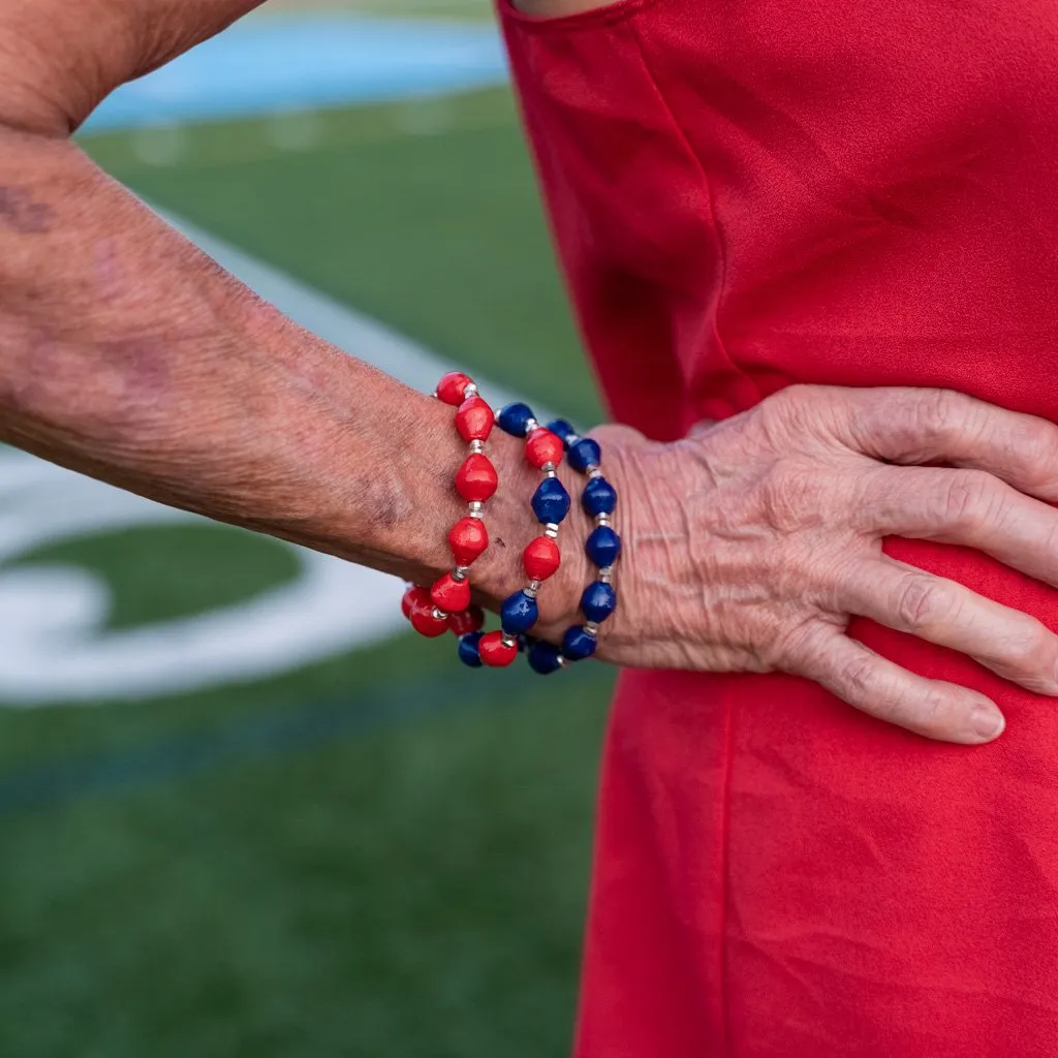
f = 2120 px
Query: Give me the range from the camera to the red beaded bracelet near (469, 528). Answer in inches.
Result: Depth: 20.5in.
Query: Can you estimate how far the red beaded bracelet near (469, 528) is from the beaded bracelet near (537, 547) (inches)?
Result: approx 0.8in
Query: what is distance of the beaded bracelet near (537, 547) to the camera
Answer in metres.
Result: The beaded bracelet near (537, 547) sits about 0.529m away.
